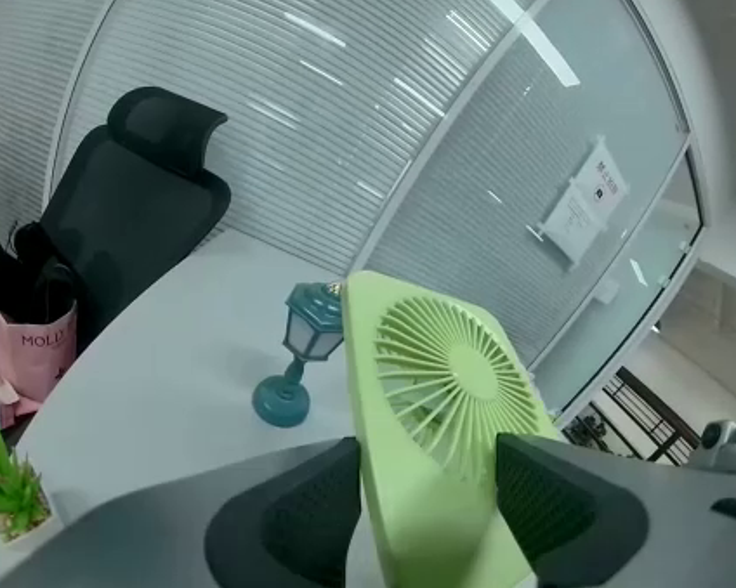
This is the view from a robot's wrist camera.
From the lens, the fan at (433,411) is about 0.095 m away.
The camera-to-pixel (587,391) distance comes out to 1.461 m.
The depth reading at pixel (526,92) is 0.642 m.
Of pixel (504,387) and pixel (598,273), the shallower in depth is pixel (504,387).
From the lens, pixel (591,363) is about 1.463 m away.
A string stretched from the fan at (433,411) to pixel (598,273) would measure 1.439 m.
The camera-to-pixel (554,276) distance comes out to 0.974 m.
